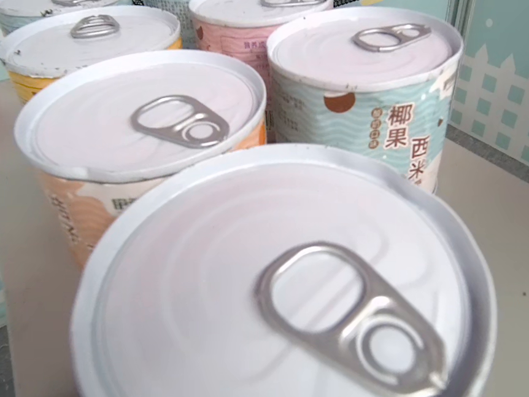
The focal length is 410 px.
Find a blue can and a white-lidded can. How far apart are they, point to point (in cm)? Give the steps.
Blue can: pixel (362, 64), depth ≈ 15.1 cm
White-lidded can: pixel (285, 319), depth ≈ 7.0 cm
Difference across the image ≈ 6.9 cm
Depth difference = 15.1 - 7.0 = 8.1 cm
Distance = √(difference across the image² + depth difference²) = √(6.9² + 8.1²) = 10.6 cm
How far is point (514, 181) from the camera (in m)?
0.190
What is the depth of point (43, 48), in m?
0.176
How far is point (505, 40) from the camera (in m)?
0.785
